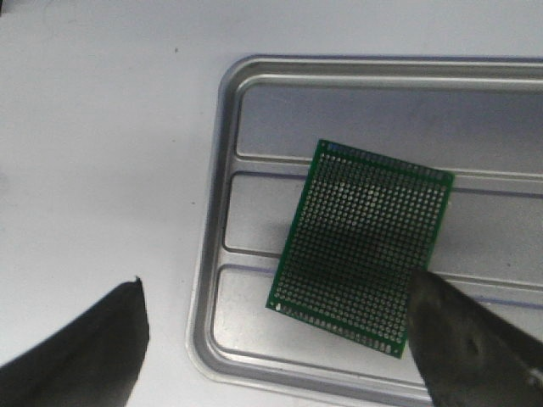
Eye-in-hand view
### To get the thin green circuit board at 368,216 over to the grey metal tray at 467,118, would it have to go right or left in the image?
right

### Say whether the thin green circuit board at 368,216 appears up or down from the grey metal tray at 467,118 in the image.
down

